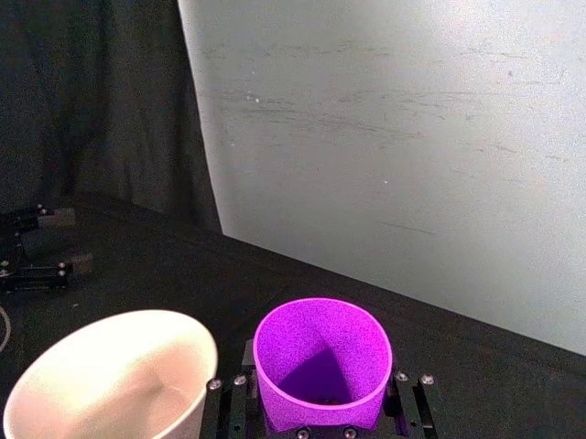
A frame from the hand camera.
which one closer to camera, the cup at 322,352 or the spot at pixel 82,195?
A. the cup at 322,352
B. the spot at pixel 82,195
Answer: A.
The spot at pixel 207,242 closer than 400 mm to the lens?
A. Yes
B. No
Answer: B.
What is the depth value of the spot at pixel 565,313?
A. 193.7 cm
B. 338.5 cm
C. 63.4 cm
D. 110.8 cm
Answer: C.
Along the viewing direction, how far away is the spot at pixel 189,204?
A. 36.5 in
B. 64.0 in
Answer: A.
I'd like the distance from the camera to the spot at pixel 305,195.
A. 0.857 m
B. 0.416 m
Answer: A.
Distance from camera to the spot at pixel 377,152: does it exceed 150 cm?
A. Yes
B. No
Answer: B.
